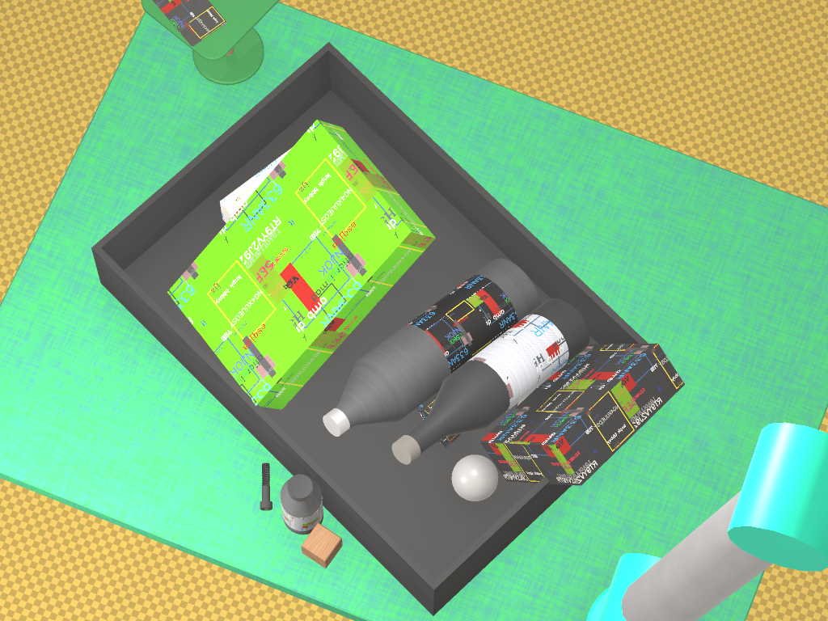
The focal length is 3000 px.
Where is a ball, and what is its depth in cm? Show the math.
Location: (475, 478)
Endpoints: (475, 454), (475, 500)
Size in pixels = 500 − 454 = 46 px
Actual size ≈ 5.6 cm
Distance = focal length × actual size ÷ size in pixels = 3000 × 5.6 ÷ 46 = 365.2 cm
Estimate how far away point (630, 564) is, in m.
3.488
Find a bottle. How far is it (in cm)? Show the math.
Location: (302, 504)
Endpoints: (282, 506), (322, 502)
Size in pixels = √((322 − 282)² + (506 − 502)²) = 40 px
Actual size ≈ 4.8 cm
Distance = focal length × actual size ÷ size in pixels = 3000 × 4.8 ÷ 40 = 360.0 cm
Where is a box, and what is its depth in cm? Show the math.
Location: (583, 414)
Endpoints: (511, 481), (656, 344)
Size in pixels = √((656 − 511)² + (481 − 344)²) = 199 px
Actual size ≈ 24.5 cm
Distance = focal length × actual size ÷ size in pixels = 3000 × 24.5 ÷ 199 = 369.3 cm
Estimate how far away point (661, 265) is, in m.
3.780
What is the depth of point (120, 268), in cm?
364.9
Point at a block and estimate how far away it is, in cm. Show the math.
Location: (322, 545)
Endpoints: (312, 559), (331, 531)
Size in pixels = √((331 − 312)² + (559 − 531)²) = 34 px
Actual size ≈ 4.1 cm
Distance = focal length × actual size ÷ size in pixels = 3000 × 4.1 ÷ 34 = 361.8 cm
